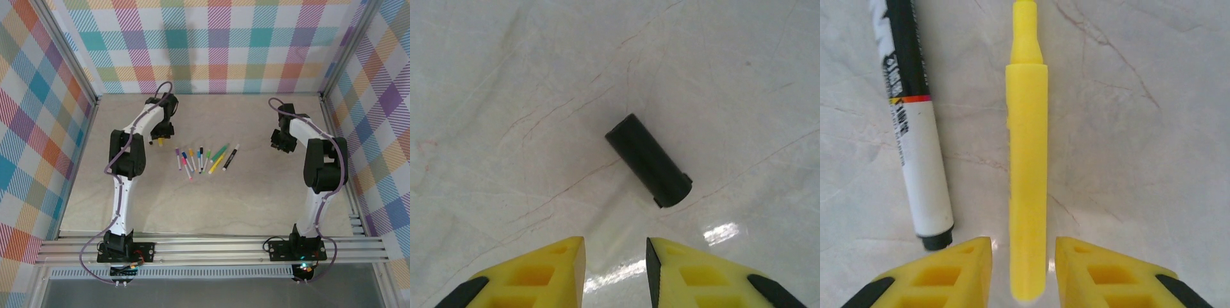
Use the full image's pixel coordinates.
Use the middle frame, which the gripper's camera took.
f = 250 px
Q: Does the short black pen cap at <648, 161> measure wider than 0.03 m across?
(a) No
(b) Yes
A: a
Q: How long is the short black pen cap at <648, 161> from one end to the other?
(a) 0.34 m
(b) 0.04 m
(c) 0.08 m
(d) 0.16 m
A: b
